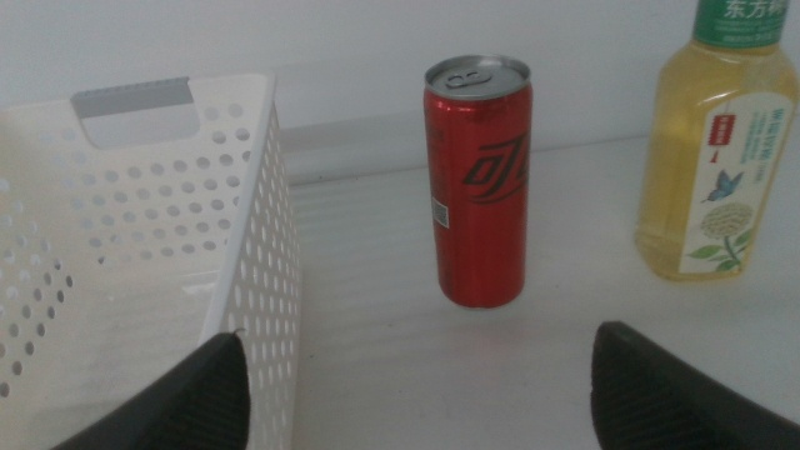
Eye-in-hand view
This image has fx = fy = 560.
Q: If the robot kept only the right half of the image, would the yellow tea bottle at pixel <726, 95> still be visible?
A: Yes
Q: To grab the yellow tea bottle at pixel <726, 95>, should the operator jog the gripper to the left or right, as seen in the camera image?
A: Right
